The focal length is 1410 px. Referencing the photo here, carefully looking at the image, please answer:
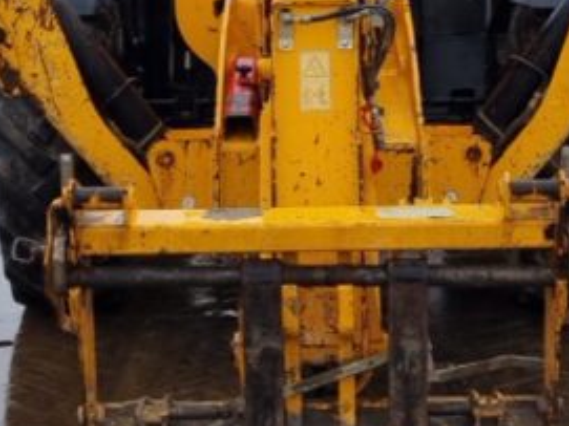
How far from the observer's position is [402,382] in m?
3.98

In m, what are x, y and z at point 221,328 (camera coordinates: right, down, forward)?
(-0.25, 0.46, 5.70)

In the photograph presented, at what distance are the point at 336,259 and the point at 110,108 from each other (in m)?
1.44

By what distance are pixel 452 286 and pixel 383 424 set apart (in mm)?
525

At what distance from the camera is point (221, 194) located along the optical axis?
4751mm

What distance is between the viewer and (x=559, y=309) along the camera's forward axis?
3.95 metres

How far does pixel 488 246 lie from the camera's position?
3.79 m

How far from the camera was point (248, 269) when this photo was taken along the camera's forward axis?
152 inches

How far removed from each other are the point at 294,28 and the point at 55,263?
3.56ft

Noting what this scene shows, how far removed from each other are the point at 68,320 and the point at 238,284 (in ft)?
1.93

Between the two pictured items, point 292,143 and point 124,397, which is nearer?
point 292,143

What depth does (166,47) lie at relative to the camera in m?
6.45

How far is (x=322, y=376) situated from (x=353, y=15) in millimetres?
1125

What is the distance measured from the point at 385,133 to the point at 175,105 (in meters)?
1.73

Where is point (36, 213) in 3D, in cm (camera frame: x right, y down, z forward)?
(-95, 0, 544)

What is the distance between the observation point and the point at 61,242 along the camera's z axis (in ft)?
12.5

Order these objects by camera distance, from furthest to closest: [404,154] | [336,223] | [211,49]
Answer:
[211,49]
[404,154]
[336,223]

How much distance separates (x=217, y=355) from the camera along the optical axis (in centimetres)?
540

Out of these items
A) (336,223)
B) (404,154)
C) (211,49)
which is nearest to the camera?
(336,223)

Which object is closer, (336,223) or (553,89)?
(336,223)

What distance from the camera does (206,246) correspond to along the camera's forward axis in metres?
3.79

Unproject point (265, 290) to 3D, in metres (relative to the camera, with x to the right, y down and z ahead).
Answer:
(-0.05, 0.21, 3.88)
